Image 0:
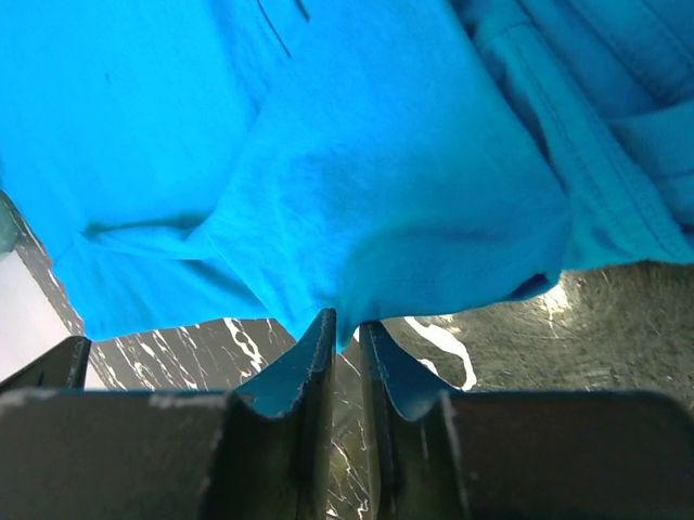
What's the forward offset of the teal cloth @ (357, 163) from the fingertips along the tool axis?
2.1 inches
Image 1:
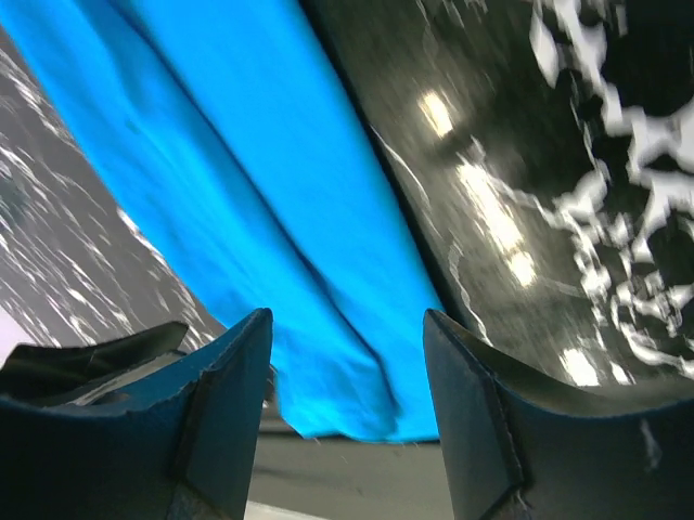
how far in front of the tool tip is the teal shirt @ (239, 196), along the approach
3.6 inches
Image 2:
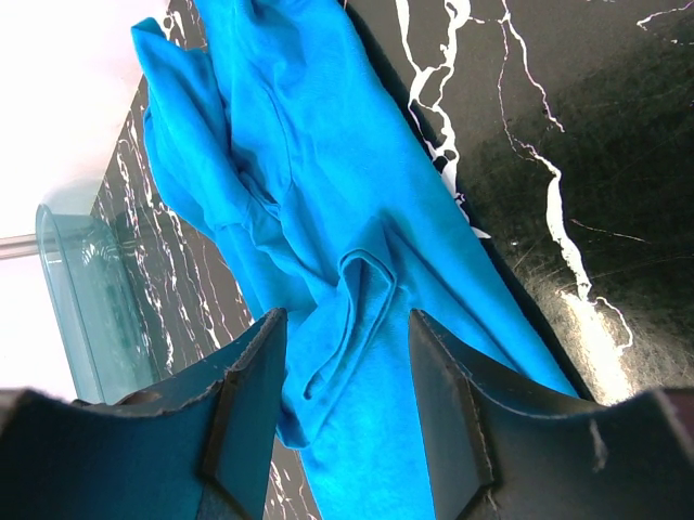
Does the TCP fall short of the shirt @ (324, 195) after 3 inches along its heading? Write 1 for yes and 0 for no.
1
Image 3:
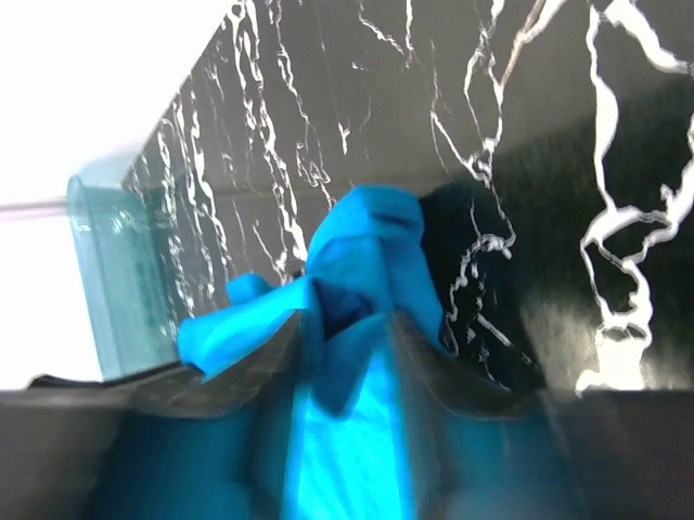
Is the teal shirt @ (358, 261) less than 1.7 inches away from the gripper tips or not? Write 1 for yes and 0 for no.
1
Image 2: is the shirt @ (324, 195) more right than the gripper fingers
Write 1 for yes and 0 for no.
0
